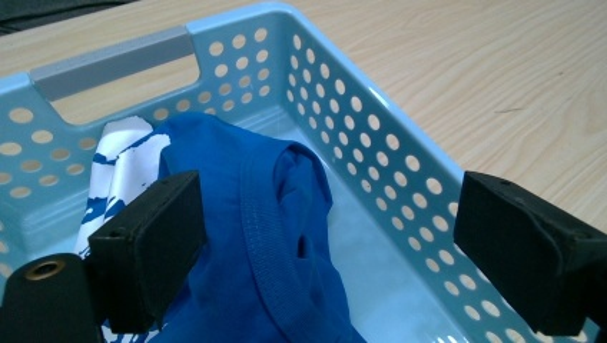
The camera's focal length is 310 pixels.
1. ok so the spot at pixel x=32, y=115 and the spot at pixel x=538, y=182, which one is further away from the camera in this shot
the spot at pixel x=538, y=182
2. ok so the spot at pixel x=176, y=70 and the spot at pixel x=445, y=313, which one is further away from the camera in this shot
the spot at pixel x=176, y=70
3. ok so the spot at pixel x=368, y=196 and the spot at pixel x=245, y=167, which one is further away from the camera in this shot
the spot at pixel x=368, y=196
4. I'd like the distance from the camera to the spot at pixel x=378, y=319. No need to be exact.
18 cm
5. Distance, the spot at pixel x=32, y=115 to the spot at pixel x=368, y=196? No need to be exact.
19 cm
